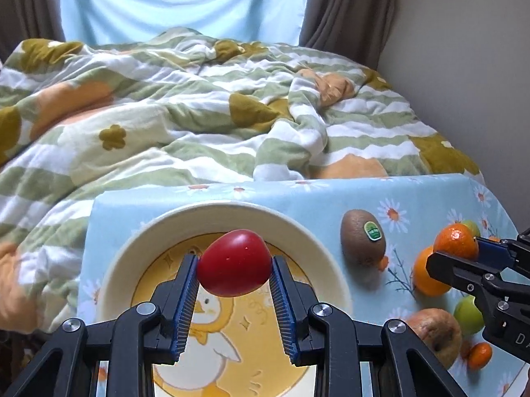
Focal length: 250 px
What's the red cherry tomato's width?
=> 34 millimetres
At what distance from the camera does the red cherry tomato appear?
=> 103 millimetres
